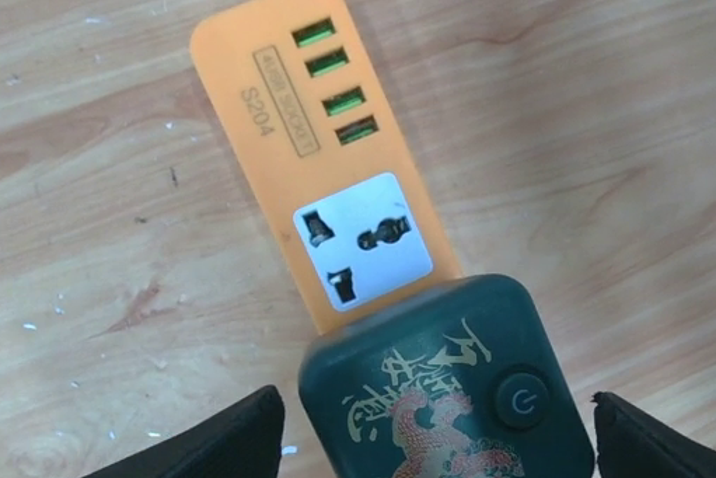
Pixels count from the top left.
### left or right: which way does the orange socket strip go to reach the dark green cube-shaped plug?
right

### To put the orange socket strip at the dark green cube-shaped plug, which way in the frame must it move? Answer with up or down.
down

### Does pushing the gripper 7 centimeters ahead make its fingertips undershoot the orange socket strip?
yes

